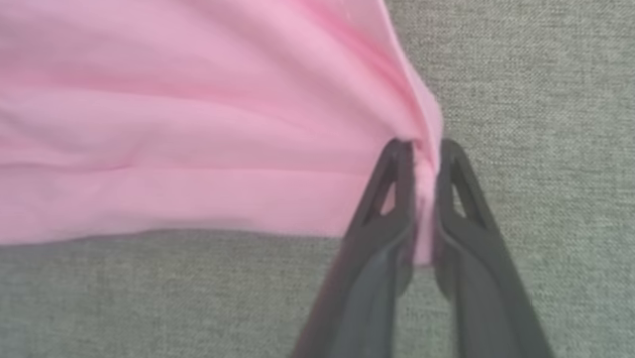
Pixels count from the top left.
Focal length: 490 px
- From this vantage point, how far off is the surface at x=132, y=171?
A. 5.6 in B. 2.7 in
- A. 5.6 in
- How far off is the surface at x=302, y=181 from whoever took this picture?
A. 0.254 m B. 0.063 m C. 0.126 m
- C. 0.126 m
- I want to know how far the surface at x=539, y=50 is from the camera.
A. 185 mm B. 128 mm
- B. 128 mm
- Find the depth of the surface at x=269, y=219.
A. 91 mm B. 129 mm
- B. 129 mm
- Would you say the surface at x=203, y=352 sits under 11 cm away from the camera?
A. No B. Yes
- A. No
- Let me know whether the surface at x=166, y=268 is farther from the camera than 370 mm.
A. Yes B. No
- B. No
